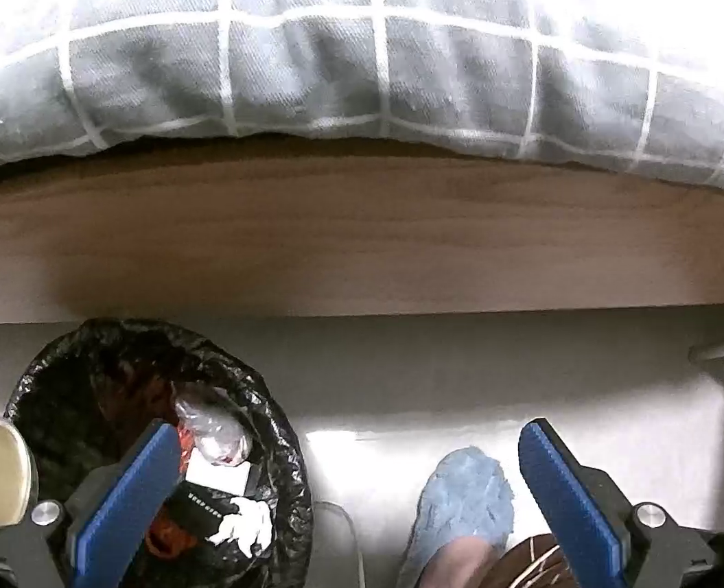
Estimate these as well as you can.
(1) camera to the spot at (202, 315) distance pls
Round it.
Solution: Roughly 30 cm
(2) The spot at (413, 321) farther than the spot at (78, 216) by? Round it.
Solution: Roughly 39 cm
(3) Work out how far the spot at (679, 344) is from the camera's viewpoint. Round it.
Solution: Roughly 58 cm
(4) The spot at (674, 112) or the spot at (95, 308), farther from camera?
Solution: The spot at (95, 308)
